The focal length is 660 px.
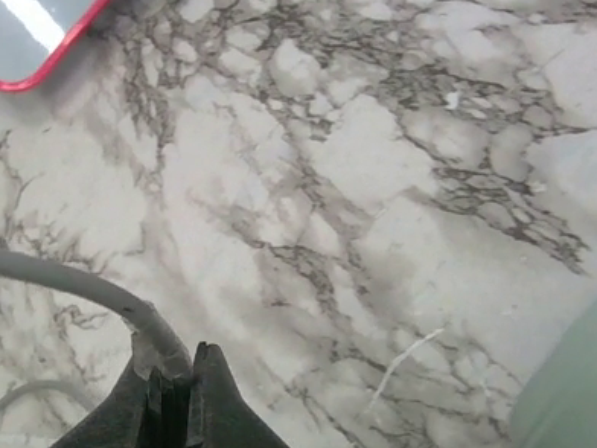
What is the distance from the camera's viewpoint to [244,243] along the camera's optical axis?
0.30 metres

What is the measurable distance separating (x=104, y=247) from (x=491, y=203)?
0.19m

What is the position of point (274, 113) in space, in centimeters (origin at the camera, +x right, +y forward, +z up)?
(-1.3, 33.0, 5.4)

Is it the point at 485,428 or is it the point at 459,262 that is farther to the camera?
the point at 459,262

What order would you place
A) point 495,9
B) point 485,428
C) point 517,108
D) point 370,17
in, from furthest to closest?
point 370,17, point 495,9, point 517,108, point 485,428

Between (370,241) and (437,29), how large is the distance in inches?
4.15

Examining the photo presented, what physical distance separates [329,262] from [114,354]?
0.11 m

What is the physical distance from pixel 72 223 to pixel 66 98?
0.10 m

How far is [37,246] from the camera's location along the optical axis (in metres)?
0.36

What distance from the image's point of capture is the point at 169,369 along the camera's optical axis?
0.12 metres

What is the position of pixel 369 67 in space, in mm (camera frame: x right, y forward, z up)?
(31, 320, 72)

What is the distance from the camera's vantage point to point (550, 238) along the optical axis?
25.3 cm

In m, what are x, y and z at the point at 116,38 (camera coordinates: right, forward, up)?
(-0.114, 0.408, 0.115)

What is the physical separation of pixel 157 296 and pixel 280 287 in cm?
6.4

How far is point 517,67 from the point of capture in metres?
0.29

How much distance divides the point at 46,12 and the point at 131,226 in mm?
149

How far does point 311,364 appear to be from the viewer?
0.869ft

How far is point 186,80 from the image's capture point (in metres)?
0.37

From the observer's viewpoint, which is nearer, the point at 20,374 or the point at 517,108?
the point at 517,108

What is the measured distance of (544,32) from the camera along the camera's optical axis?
29.2 cm

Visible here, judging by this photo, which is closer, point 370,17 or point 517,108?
point 517,108

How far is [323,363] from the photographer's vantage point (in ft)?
0.86

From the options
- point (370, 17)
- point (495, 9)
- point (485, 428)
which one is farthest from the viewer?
point (370, 17)
